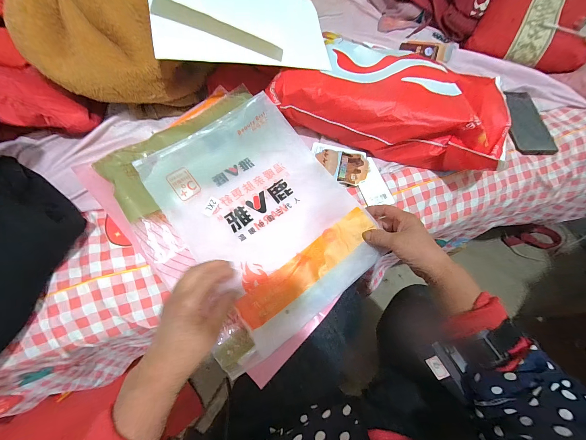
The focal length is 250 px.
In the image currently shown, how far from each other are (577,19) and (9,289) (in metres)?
1.225

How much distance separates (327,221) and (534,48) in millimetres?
670

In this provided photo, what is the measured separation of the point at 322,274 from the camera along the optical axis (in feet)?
1.216

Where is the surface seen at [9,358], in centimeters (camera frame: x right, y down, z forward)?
(-37.2, 18.1, 32.6)

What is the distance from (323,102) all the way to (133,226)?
35.2 centimetres

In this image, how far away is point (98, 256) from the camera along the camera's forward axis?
1.176ft

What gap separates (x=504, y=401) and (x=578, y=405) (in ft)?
0.184

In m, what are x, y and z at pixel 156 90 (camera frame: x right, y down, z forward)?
(-0.233, -0.221, 0.424)

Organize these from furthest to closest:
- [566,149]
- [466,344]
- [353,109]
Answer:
[566,149], [353,109], [466,344]

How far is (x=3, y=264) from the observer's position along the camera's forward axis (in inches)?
11.69

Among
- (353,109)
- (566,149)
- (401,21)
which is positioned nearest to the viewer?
(353,109)

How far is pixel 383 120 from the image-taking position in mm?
403

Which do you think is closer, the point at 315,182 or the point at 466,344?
the point at 466,344

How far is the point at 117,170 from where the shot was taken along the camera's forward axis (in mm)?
369

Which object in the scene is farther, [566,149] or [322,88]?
[566,149]

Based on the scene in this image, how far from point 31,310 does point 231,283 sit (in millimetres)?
255

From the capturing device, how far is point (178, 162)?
400 mm

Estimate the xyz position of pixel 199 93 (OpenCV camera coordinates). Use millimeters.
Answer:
(-191, -259, 508)

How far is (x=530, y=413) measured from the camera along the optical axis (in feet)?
0.749

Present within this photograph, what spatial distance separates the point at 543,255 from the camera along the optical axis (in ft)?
2.980

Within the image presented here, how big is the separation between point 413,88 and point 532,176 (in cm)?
30.4

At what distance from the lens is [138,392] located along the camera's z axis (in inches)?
8.86

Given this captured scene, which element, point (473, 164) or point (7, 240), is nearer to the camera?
point (7, 240)
